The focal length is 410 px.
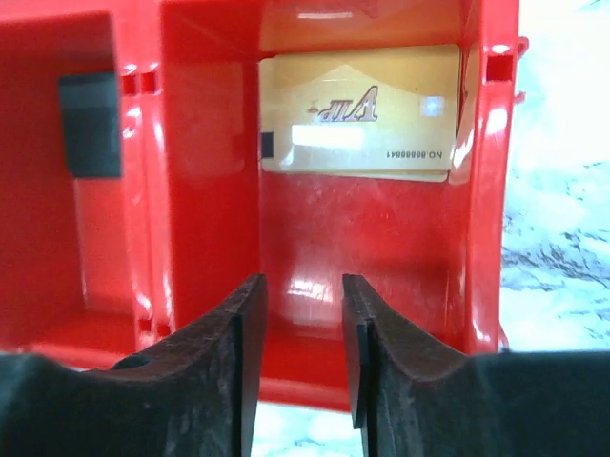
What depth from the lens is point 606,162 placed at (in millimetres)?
171

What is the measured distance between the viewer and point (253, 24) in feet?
0.53

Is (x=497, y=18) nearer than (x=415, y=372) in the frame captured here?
No

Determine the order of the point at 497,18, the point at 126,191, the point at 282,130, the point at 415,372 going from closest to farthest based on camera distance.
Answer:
the point at 415,372 → the point at 497,18 → the point at 126,191 → the point at 282,130

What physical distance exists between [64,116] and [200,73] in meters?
0.12

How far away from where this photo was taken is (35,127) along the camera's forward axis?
0.738ft

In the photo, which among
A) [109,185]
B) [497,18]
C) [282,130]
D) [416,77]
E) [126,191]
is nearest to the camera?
[497,18]

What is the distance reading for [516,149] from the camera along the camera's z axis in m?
0.18

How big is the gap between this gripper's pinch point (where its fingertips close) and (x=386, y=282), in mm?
70

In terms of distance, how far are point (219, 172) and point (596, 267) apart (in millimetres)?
172

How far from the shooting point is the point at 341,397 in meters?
0.18

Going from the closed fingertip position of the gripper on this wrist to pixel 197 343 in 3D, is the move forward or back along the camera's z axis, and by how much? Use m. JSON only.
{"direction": "back", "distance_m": 0.064}

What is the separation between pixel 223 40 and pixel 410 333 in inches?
5.44

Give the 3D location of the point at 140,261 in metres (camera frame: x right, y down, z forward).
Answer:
(-0.061, 0.012, 0.155)

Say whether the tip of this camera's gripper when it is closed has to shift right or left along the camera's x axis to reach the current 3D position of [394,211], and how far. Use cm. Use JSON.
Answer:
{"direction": "right", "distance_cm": 4.3}

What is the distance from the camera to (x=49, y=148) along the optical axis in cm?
23.3

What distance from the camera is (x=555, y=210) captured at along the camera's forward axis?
0.18 meters

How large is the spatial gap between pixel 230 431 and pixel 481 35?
11.9cm

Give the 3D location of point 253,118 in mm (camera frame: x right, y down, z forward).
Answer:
(-25, -53, 200)

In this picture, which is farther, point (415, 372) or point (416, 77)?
point (416, 77)

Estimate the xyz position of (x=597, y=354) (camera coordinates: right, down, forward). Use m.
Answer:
(0.024, 0.011, 0.033)

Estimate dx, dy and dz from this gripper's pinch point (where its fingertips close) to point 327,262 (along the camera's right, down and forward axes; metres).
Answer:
(0.011, -0.002, 0.064)

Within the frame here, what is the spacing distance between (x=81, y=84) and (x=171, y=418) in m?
0.23

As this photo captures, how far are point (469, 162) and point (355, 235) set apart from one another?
9.0cm

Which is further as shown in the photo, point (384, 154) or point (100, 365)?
point (100, 365)

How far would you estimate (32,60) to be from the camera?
204mm

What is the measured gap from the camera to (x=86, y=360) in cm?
21.4
